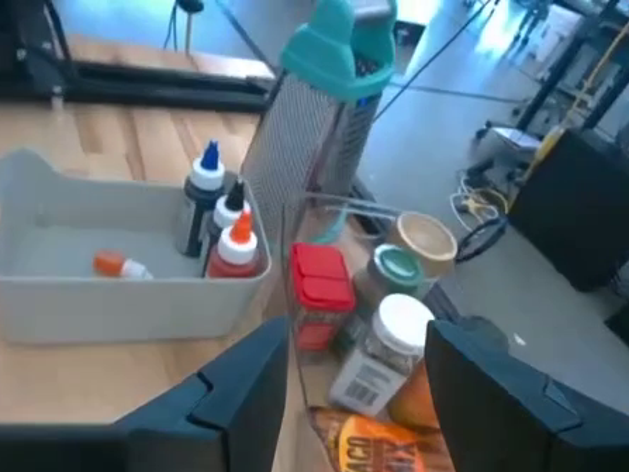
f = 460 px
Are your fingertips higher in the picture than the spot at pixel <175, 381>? Yes.
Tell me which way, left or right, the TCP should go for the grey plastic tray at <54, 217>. I'd say left.
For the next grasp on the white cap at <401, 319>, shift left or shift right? Confirmed: right.
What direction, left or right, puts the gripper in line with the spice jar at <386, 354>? That's right.
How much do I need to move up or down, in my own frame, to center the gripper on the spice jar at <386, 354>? Just 12.0 centimetres down.
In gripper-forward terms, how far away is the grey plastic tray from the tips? Around 29.1 centimetres to go.
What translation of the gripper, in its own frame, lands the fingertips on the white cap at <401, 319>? Shift 4.3 centimetres right, 9.8 centimetres down and 18.9 centimetres forward.
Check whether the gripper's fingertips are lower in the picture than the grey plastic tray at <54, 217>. Yes.
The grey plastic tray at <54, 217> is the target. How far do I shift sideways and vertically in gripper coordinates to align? Shift 24.9 centimetres left and 5.3 centimetres down.
